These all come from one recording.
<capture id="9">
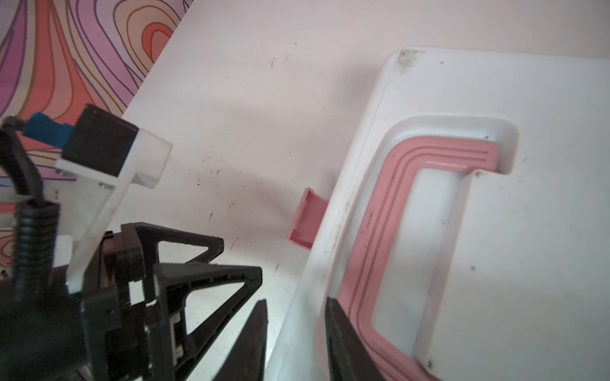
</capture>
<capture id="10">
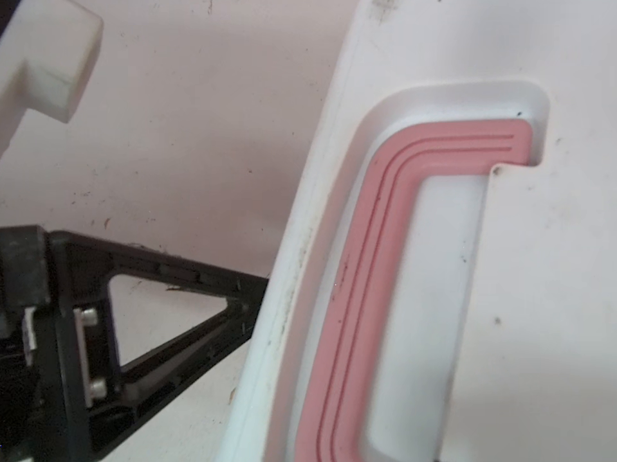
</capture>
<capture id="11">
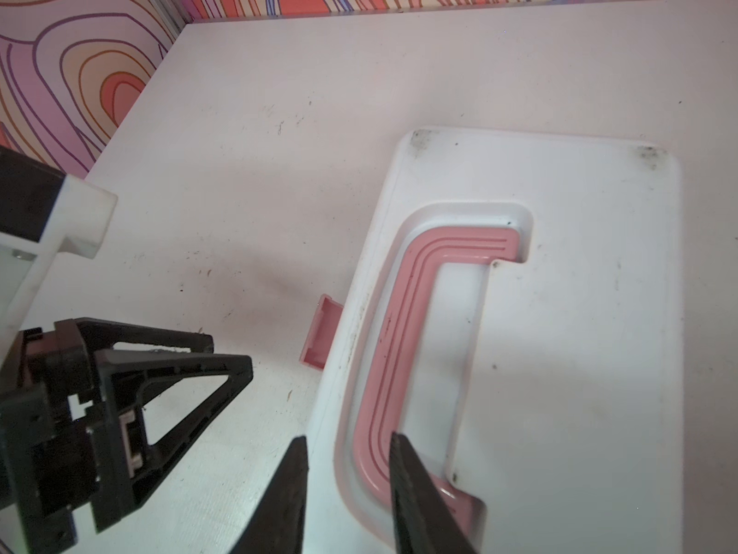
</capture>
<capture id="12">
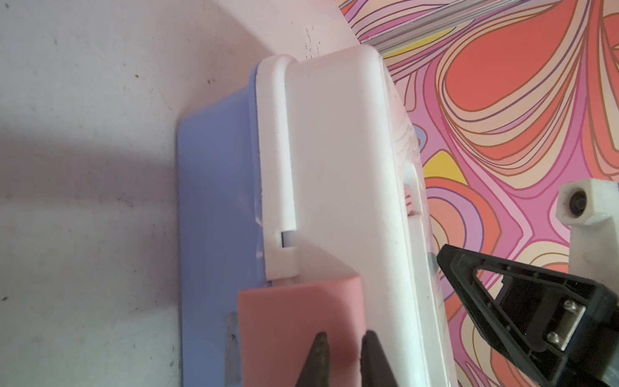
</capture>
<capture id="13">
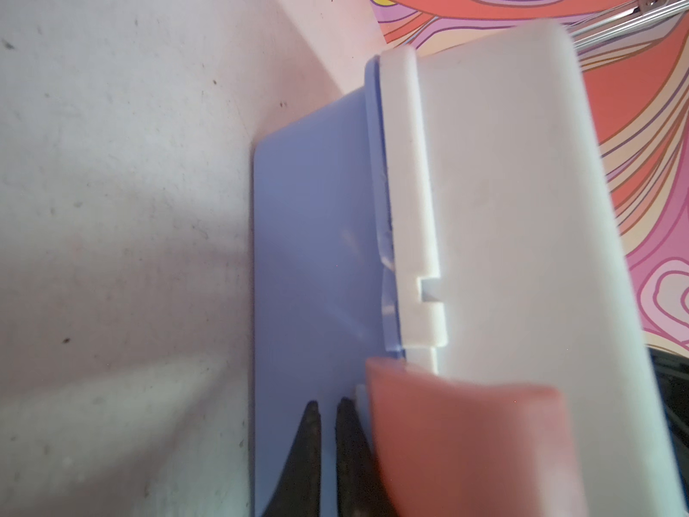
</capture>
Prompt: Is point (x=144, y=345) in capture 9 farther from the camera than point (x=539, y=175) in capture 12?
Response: Nope

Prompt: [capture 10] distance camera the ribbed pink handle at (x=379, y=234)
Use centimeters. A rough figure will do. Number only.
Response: 14

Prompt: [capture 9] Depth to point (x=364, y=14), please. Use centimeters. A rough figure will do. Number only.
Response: 34

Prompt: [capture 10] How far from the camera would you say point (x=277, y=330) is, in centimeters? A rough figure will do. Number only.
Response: 15

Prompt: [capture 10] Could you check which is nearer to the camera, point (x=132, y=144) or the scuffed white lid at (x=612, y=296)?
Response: scuffed white lid at (x=612, y=296)

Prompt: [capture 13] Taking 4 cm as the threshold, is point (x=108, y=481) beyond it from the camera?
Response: Yep

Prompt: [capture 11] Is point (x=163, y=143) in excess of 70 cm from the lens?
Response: Nope

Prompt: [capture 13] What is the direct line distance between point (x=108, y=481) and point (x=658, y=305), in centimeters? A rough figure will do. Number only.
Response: 72

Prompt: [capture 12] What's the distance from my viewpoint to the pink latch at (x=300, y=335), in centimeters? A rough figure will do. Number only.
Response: 10

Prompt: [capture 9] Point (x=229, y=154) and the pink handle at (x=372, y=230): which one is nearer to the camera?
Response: pink handle at (x=372, y=230)

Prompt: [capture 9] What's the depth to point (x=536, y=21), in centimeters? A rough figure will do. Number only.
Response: 26

